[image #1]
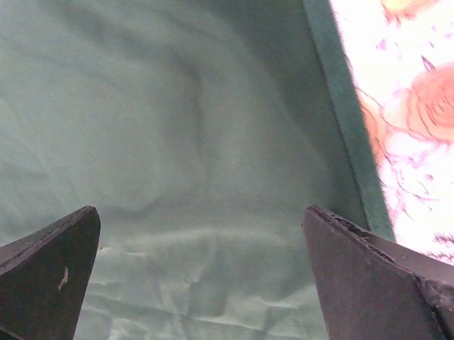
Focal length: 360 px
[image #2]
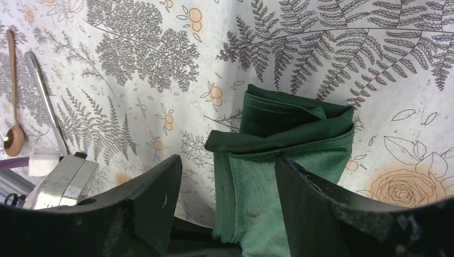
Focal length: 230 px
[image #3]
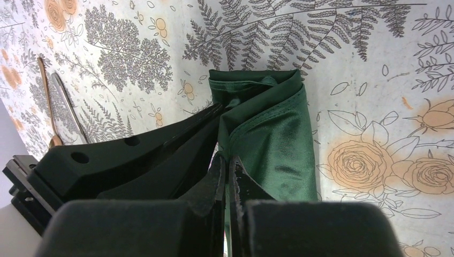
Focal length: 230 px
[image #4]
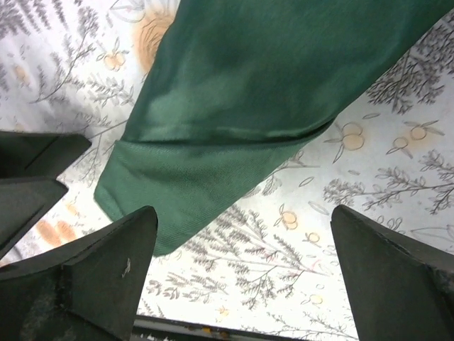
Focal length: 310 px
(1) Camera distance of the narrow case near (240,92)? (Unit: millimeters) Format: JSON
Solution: {"result_mm": 153}
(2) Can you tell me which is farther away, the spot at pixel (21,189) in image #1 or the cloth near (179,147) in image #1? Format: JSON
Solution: {"result": "spot at pixel (21,189) in image #1"}
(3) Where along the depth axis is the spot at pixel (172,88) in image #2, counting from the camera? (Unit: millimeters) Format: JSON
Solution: {"result_mm": 208}
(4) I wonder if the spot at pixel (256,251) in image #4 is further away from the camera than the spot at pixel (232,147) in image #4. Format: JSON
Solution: {"result": true}
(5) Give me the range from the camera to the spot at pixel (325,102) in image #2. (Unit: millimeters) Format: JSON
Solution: {"result_mm": 156}
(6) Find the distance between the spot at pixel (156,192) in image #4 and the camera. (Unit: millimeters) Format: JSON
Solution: {"result_mm": 217}
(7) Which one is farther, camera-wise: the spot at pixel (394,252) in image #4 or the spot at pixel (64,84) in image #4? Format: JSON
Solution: {"result": "spot at pixel (64,84) in image #4"}
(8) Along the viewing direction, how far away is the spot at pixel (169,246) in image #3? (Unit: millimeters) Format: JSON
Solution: {"result_mm": 30}
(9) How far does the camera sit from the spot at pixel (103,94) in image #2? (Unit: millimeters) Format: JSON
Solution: {"result_mm": 251}
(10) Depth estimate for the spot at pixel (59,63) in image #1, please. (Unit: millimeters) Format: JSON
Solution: {"result_mm": 204}
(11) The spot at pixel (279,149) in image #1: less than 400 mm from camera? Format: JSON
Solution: {"result": true}
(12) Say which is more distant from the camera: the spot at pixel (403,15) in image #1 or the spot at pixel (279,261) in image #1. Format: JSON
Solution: {"result": "spot at pixel (279,261) in image #1"}
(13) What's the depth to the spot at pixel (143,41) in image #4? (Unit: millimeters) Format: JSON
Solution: {"result_mm": 192}
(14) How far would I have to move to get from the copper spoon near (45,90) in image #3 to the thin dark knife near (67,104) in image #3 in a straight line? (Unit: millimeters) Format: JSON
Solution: {"result_mm": 64}
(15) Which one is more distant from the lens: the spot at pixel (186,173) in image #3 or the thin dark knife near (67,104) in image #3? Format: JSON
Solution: {"result": "thin dark knife near (67,104) in image #3"}
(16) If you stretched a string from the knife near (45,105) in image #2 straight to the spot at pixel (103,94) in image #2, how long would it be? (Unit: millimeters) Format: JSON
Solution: {"result_mm": 113}
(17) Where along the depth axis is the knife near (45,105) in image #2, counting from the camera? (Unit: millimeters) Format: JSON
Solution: {"result_mm": 299}
